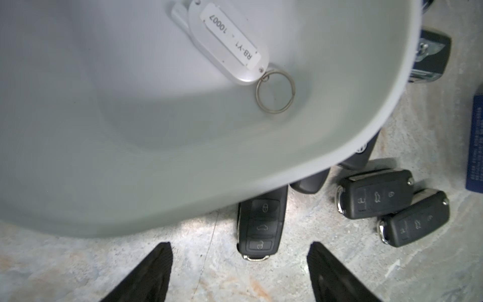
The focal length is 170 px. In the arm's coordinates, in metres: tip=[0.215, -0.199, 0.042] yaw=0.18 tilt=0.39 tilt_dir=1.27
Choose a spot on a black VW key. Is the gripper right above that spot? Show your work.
Black VW key: at (262, 211)
Where the gripper would land: (229, 216)
Offset right in the image ≈ 0.022 m
Offset up in the image ≈ 0.009 m
Image right, in the arm's axes = (cos(yaw), sin(yaw)) = (cos(0.18), sin(0.18)) = (0.984, 0.179)
Image up, in the arm's axes = (-sin(yaw), cos(yaw)) = (-0.179, 0.984)
Move = offset right × image right + offset up × image up = 0.022 × (0.984, 0.179) + 0.009 × (-0.179, 0.984) = (0.020, 0.013) m
New position = tip + move = (0.215, -0.199) + (0.020, 0.013) = (0.235, -0.186) m
Length of the move = √(0.020² + 0.013²) = 0.024 m
Lined up (within 0.02 m)? 0.024 ≥ 0.02, so no
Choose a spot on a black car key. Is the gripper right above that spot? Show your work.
Black car key: at (376, 193)
Where the gripper would land: (229, 216)
Offset right in the image ≈ 0.116 m
Offset up in the image ≈ 0.016 m
Image right, in the arm's axes = (cos(yaw), sin(yaw)) = (cos(0.18), sin(0.18)) = (0.984, 0.179)
Image up, in the arm's axes = (-sin(yaw), cos(yaw)) = (-0.179, 0.984)
Move = offset right × image right + offset up × image up = 0.116 × (0.984, 0.179) + 0.016 × (-0.179, 0.984) = (0.111, 0.037) m
New position = tip + move = (0.215, -0.199) + (0.111, 0.037) = (0.326, -0.162) m
Length of the move = √(0.111² + 0.037²) = 0.117 m
Lined up (within 0.02 m)? 0.117 ≥ 0.02, so no
